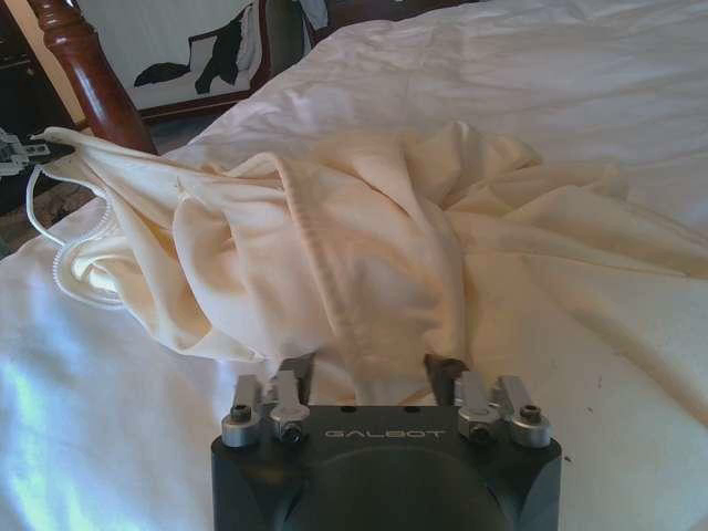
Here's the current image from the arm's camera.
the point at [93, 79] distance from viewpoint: 804 millimetres
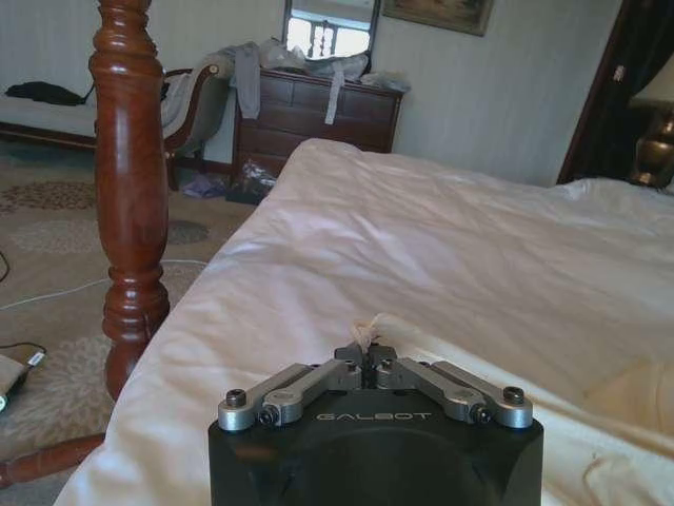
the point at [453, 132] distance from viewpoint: 3480 millimetres
